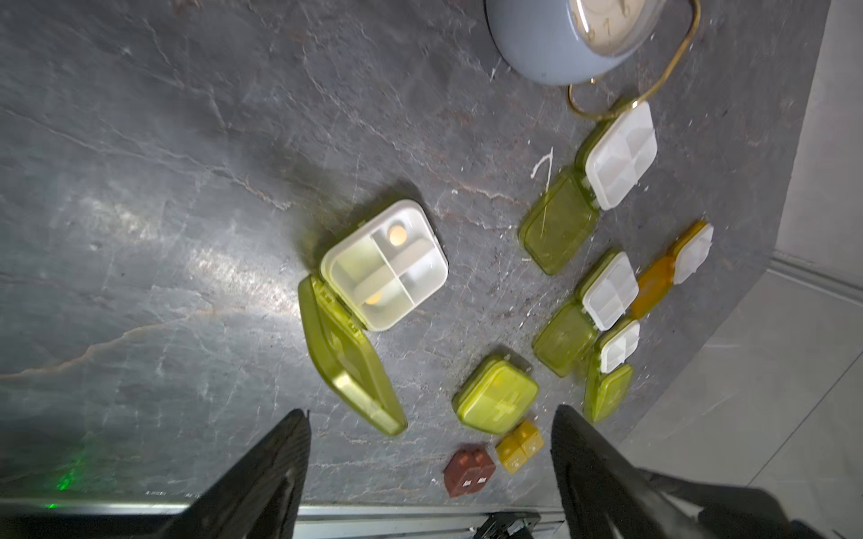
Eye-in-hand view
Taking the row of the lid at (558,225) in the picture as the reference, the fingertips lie below it.
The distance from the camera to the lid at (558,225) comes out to 24.7 cm.
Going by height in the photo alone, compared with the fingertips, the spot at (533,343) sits higher.
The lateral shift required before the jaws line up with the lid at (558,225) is 10.5 cm to the right.
